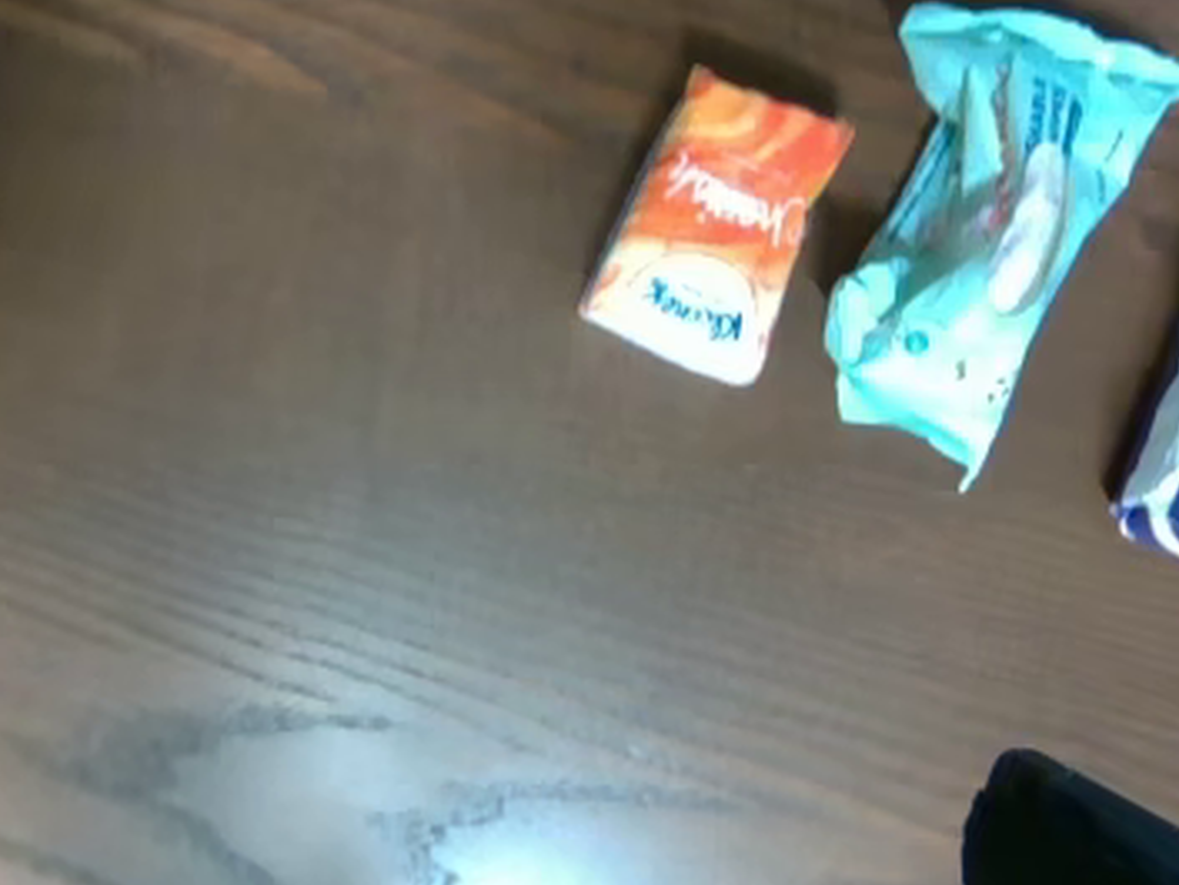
**Question:** Starting your eye at the teal wrapper packet at <1047, 95> in the image and moving it to the little orange packet at <689, 285>, does your gaze move right or left?
**Answer:** left

**Question:** In a Cartesian frame with y pointing up over the image, would subtracting the y of the little orange packet at <689, 285> from the y of the teal wrapper packet at <1047, 95> give a negative or positive number?
**Answer:** positive

**Question:** If the little orange packet at <689, 285> drifted to the right in the image, would it gain clearance from the teal wrapper packet at <1047, 95>?
**Answer:** no

